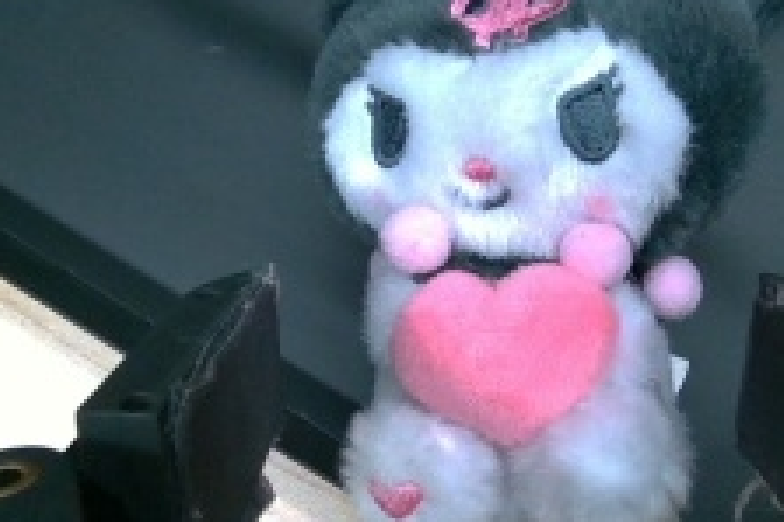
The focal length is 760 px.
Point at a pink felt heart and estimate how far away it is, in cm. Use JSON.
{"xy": [498, 345], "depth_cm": 10.2}
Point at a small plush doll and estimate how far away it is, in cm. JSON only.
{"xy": [558, 5], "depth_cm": 10.9}
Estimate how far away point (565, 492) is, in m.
0.099
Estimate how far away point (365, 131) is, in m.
0.118
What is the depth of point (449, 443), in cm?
10.6
